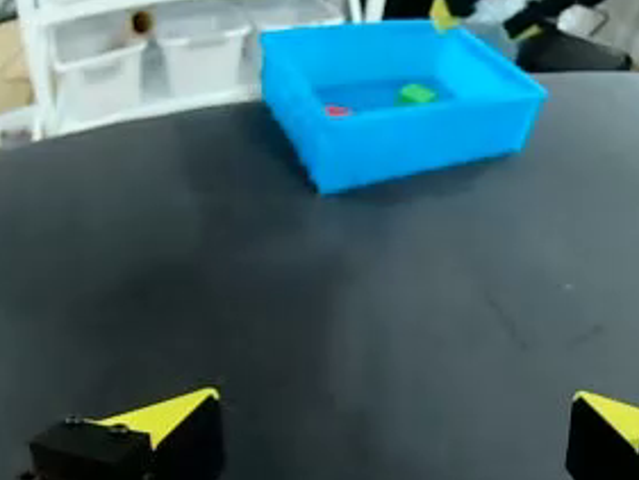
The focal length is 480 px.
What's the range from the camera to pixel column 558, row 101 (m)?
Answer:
Depth: 0.545 meters.
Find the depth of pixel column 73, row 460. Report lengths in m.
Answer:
Close to 0.070 meters.
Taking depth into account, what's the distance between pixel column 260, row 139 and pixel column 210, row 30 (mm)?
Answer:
~1240 millimeters
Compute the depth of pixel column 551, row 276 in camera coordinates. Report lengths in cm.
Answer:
It's about 33.5 centimeters away.
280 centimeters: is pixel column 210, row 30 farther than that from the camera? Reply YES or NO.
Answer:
NO
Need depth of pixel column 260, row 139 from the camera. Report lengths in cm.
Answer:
It's roughly 42.5 centimeters from the lens.
